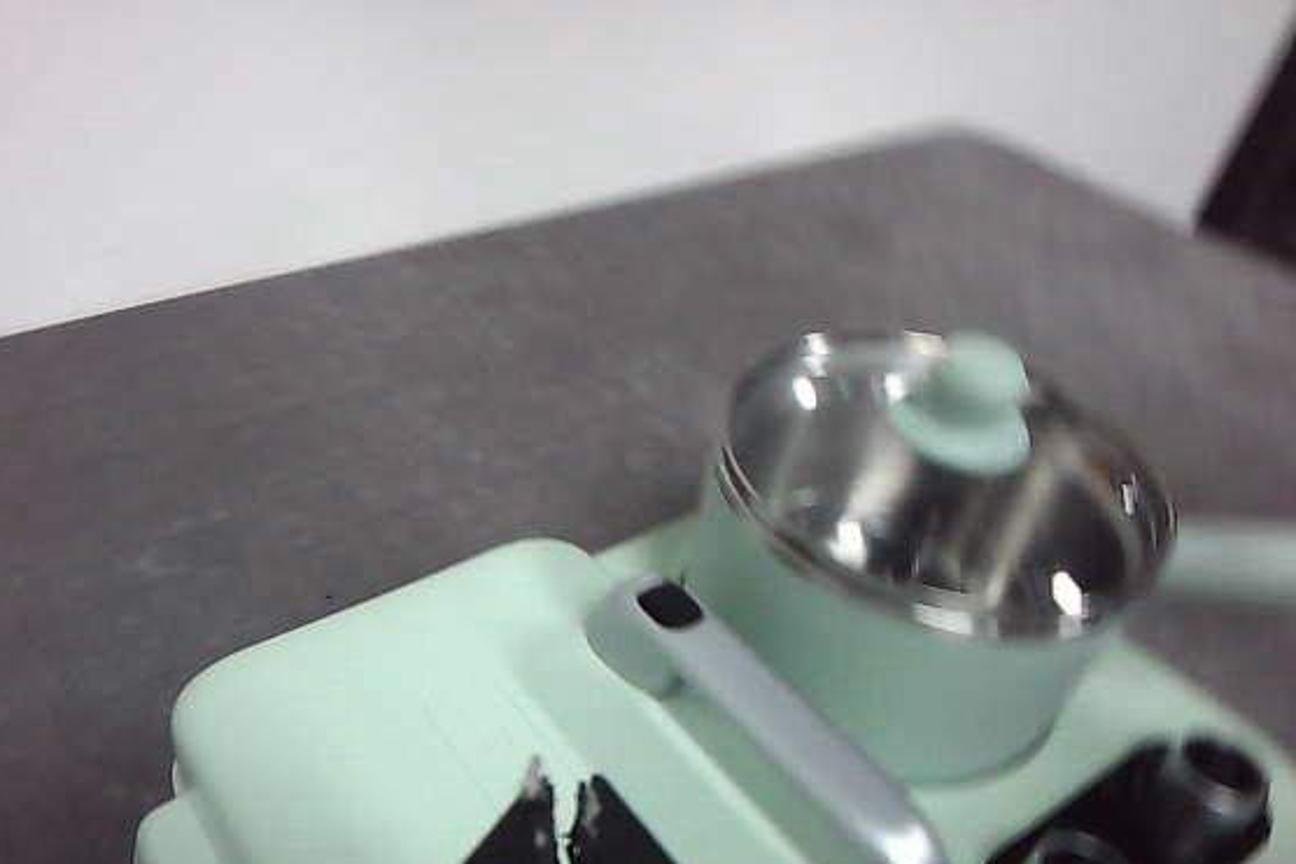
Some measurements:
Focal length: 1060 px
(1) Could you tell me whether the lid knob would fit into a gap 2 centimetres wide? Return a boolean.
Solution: False
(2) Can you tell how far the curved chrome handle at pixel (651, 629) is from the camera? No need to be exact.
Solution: 33 centimetres.
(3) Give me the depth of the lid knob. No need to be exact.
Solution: 36 centimetres.
